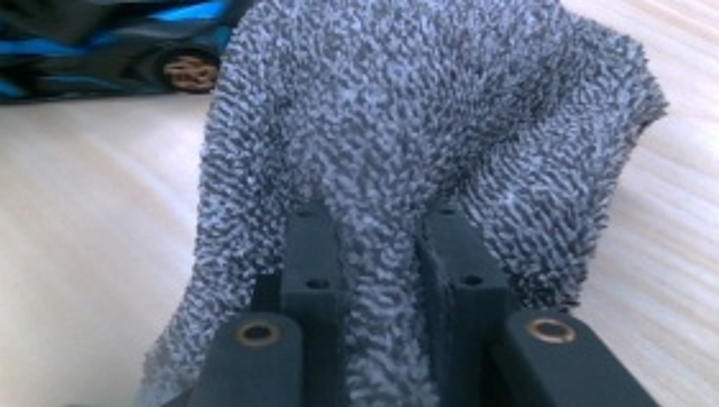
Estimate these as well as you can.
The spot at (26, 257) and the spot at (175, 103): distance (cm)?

Close to 7.2 centimetres.

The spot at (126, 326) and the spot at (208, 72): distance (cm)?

Close to 8.9 centimetres.

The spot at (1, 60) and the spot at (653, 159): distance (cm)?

Close to 21.9 centimetres.

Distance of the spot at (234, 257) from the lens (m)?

0.091 metres.

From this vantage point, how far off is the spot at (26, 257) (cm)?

Estimated at 16.9 centimetres.

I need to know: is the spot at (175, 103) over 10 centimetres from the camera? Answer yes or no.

Yes.

